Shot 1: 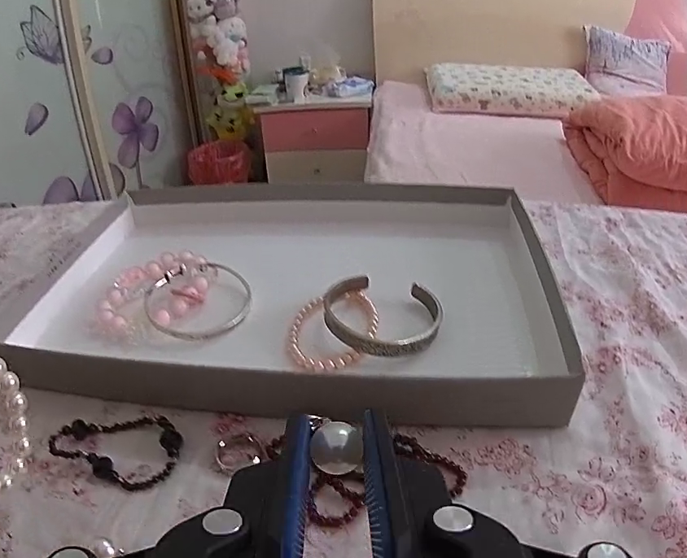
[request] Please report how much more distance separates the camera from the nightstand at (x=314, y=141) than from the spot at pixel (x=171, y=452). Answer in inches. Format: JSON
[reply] {"result_in": 68.5}
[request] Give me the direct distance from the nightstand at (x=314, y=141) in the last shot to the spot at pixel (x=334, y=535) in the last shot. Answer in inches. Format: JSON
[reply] {"result_in": 74.4}
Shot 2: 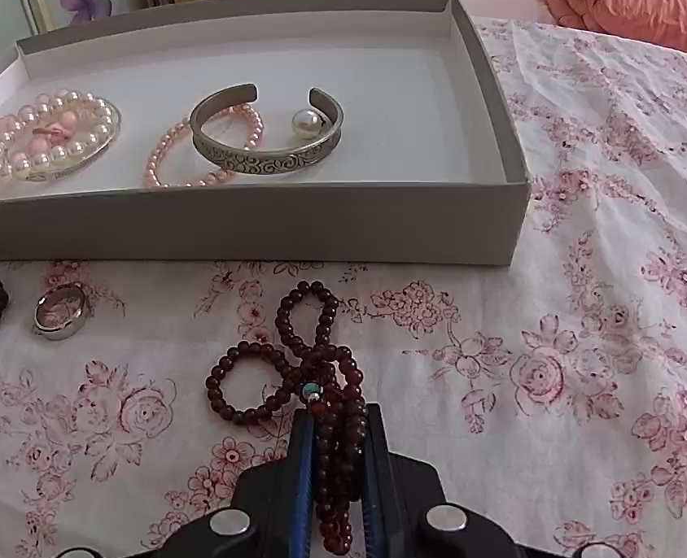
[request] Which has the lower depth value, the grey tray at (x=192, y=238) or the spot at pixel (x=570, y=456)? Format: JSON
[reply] {"result": "spot at pixel (x=570, y=456)"}
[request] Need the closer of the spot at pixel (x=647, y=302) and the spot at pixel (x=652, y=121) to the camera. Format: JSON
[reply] {"result": "spot at pixel (x=647, y=302)"}
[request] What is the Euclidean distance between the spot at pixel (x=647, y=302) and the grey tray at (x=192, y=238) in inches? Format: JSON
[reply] {"result_in": 6.1}
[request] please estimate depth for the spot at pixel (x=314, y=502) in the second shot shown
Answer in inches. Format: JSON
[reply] {"result_in": 4.1}
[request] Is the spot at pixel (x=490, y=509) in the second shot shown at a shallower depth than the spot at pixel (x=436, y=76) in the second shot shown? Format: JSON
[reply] {"result": true}
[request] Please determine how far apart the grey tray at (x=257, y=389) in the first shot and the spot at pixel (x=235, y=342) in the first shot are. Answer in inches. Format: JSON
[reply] {"result_in": 2.6}
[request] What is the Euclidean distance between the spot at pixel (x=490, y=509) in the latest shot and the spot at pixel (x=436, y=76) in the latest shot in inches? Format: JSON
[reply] {"result_in": 8.6}
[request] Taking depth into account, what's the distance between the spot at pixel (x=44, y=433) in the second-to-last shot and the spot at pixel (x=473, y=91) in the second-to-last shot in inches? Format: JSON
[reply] {"result_in": 67.6}
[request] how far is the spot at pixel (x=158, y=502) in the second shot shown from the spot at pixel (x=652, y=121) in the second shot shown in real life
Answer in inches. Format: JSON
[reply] {"result_in": 11.2}
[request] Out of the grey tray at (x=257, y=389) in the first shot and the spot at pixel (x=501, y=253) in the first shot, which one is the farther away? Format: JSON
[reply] {"result": "spot at pixel (x=501, y=253) in the first shot"}
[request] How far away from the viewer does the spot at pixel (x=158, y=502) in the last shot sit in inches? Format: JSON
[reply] {"result_in": 4.5}
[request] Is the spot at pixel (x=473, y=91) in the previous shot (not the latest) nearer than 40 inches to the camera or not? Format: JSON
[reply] {"result": false}
